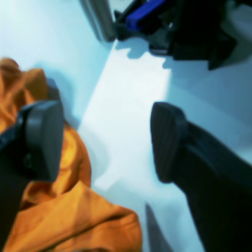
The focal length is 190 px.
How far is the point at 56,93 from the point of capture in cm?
26.4

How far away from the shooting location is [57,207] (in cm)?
18.3

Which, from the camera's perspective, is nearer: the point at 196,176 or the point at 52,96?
the point at 196,176

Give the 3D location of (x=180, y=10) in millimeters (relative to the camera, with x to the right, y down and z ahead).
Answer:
(61, -130, 224)

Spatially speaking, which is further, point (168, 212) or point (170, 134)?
point (168, 212)

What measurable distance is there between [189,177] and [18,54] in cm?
31.6

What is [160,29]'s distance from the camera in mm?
234

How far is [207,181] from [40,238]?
0.170 metres

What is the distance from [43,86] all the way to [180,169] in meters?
0.228

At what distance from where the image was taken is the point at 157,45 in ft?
0.808

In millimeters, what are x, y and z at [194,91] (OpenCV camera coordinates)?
(82, -41, 240)

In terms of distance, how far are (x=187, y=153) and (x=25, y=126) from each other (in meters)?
0.067

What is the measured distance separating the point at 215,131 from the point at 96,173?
146mm

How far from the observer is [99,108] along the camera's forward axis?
0.251 metres

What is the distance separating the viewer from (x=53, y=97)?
26.4 centimetres

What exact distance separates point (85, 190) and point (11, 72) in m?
0.190

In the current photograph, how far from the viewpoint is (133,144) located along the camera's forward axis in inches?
9.26

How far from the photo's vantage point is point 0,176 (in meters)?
0.066

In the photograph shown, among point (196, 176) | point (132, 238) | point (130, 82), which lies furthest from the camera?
point (130, 82)

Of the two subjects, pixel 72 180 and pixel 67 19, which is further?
pixel 67 19

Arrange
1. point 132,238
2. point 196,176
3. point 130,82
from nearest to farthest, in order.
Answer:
point 196,176
point 132,238
point 130,82

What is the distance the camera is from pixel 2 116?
0.248m

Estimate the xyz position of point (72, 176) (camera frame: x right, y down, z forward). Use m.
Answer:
(-0.060, 0.057, 0.208)
